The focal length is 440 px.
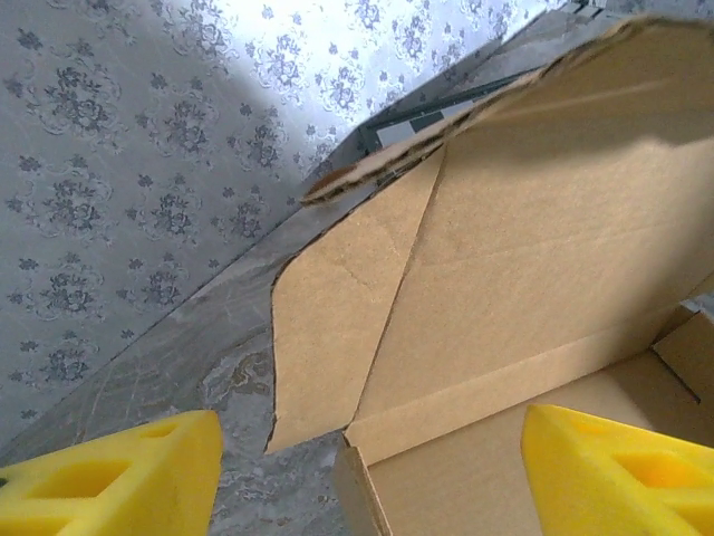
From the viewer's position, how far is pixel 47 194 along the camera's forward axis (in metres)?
0.344

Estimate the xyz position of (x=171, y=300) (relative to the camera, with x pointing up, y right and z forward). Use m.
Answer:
(-0.036, -0.211, 0.481)

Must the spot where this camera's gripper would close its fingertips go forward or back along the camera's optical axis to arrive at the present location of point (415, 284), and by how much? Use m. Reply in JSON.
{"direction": "forward", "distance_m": 0.071}

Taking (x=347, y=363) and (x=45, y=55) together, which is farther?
(x=45, y=55)

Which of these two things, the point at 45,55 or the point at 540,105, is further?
the point at 45,55

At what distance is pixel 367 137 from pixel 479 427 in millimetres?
360

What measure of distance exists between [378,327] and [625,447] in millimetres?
107

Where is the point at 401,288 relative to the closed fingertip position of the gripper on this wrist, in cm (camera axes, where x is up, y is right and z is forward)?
(2.8, 1.3, 6.9)

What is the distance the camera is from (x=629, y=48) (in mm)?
122

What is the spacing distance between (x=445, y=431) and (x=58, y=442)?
385mm

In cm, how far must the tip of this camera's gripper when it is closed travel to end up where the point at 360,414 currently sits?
12.4

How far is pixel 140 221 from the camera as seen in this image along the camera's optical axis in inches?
16.09

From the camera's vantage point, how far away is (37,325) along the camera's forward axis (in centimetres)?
39.3

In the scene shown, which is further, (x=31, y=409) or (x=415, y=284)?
(x=31, y=409)

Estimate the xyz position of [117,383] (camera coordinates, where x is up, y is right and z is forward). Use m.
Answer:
(-0.118, -0.253, 0.448)

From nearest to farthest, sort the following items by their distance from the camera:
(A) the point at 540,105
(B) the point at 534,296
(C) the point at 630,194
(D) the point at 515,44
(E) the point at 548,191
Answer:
(A) the point at 540,105 < (E) the point at 548,191 < (C) the point at 630,194 < (B) the point at 534,296 < (D) the point at 515,44

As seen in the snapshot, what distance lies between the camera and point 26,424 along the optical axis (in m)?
0.438

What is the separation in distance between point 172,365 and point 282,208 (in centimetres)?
21.3

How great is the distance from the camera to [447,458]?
0.888ft

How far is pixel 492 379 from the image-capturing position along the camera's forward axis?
10.00 inches

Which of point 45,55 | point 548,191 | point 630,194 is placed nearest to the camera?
point 548,191

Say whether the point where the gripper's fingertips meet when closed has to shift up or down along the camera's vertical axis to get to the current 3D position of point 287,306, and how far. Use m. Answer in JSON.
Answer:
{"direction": "up", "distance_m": 0.023}

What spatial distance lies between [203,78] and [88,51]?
89mm

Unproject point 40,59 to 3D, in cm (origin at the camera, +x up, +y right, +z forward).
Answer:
(14.4, -22.2, 29.9)

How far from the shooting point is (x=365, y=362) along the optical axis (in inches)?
7.20

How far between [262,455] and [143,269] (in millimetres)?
217

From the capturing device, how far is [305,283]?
138mm
